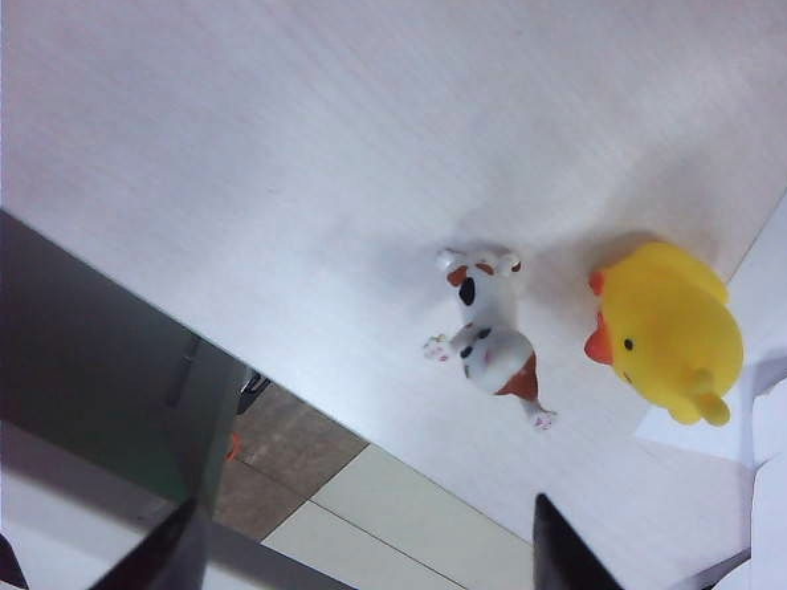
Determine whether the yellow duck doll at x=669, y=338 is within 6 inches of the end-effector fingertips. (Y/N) Y
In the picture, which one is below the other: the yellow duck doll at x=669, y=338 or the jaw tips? the jaw tips
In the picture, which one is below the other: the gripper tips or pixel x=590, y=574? pixel x=590, y=574
